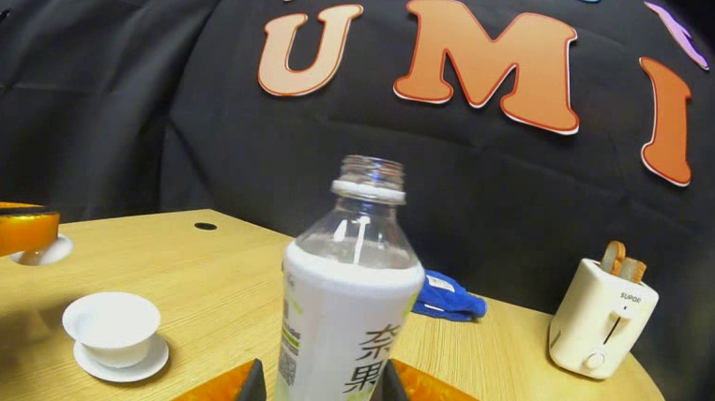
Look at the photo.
Prompt: Please compute the straight-line distance between the uncovered white teacup located at (111, 325) and the point at (136, 221). Answer in mm.
Response: 453

Prompt: So how far away from us is the uncovered white teacup located at (111, 325) in this picture, in mm?
Response: 148

Prompt: What distance separates the point at (221, 206) from the camera, in mm?
Response: 682

